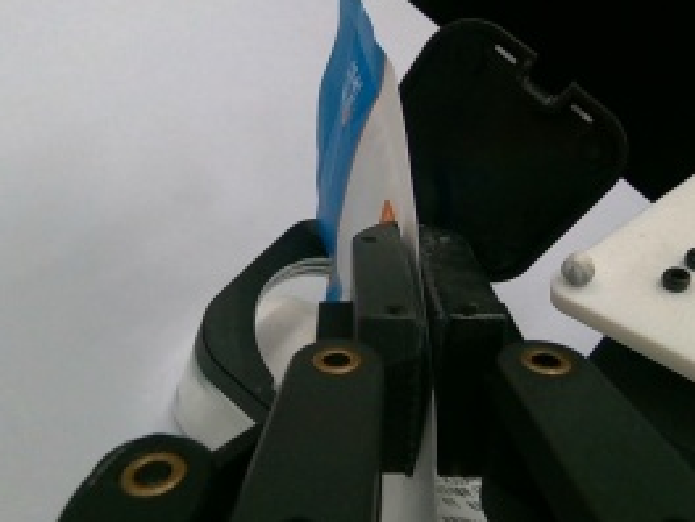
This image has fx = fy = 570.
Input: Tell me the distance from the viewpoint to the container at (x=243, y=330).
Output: 17.4 cm from the camera.
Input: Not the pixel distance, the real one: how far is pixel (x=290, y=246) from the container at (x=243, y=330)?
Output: Straight line: 3.7 cm.
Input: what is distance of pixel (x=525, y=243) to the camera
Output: Looks like 19.4 cm.
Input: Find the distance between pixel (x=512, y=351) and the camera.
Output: Pixel (x=512, y=351) sits about 7.7 cm away.
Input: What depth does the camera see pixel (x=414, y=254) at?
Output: That's 10.5 cm.
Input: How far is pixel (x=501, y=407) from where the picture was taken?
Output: 7.2 cm, roughly.
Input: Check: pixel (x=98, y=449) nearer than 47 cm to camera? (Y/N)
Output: Y
